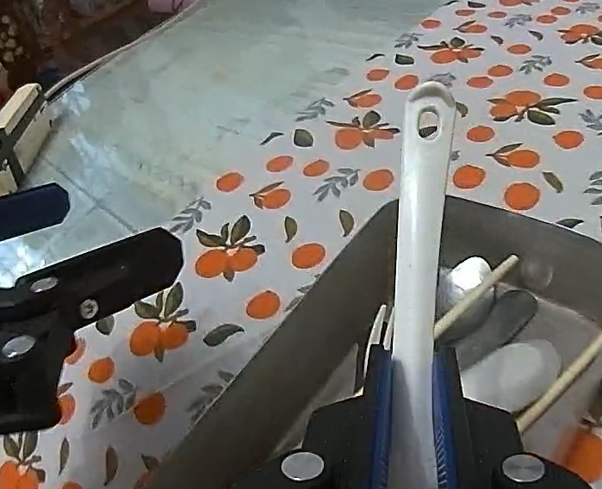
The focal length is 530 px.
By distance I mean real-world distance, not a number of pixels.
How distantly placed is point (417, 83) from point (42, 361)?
395mm

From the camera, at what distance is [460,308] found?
9.55 inches

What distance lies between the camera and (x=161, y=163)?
1.597 ft

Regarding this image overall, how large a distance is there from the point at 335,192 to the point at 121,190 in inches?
8.92

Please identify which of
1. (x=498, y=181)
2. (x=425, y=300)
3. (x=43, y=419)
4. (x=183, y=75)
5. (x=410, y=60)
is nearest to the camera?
(x=43, y=419)

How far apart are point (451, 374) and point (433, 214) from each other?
0.167 feet

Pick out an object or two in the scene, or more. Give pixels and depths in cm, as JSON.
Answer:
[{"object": "tray", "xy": [276, 349], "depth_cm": 22.4}, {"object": "white plastic rice spoon", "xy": [424, 205], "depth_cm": 14.3}]

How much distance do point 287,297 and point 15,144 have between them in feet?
1.51

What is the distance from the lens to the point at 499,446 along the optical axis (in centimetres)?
8.3

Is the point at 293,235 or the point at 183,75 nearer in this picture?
the point at 293,235

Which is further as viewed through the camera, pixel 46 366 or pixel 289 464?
pixel 46 366

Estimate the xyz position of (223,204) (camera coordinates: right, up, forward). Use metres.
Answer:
(-0.058, 0.029, 0.393)

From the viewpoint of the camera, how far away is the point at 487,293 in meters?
0.25

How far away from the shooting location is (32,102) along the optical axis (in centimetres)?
61.9

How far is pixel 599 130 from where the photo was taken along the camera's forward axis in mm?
316

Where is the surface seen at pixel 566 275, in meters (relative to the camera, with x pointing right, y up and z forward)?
(0.120, -0.015, 0.220)

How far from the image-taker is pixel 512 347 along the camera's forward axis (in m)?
0.21

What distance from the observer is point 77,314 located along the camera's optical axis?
0.13 meters
